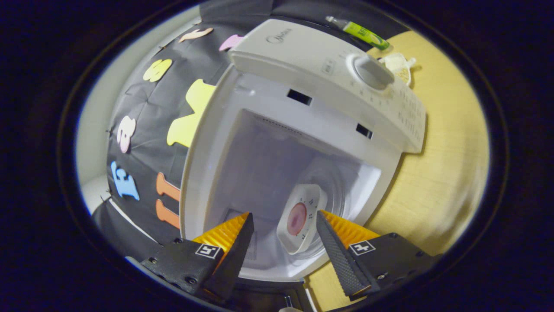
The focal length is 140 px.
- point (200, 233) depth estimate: 13 cm
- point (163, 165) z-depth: 47 cm
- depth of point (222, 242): 8 cm
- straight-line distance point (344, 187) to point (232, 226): 17 cm
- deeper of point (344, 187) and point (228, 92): point (344, 187)
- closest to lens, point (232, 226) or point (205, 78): point (232, 226)
